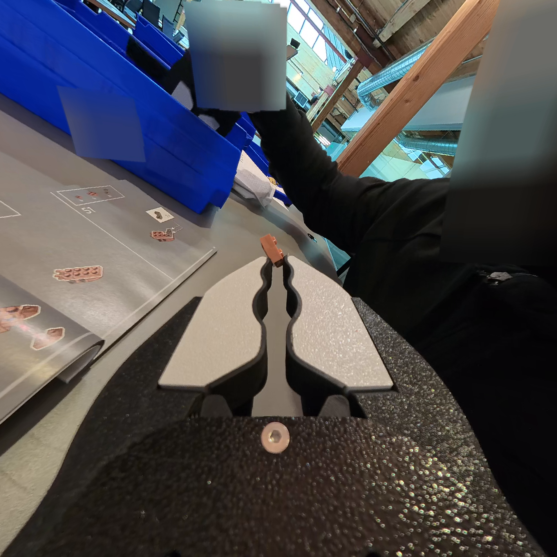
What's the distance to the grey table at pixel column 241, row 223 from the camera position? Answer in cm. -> ~39.9 cm.
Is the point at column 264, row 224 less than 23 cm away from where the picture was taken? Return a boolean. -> False
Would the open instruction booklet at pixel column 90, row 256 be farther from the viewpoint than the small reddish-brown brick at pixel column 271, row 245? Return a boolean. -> True
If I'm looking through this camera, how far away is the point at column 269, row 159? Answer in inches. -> ~17.6 in.
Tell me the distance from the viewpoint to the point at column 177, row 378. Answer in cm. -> ~6.4 cm.
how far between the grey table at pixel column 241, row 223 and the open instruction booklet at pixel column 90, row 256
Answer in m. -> ~0.252 m.
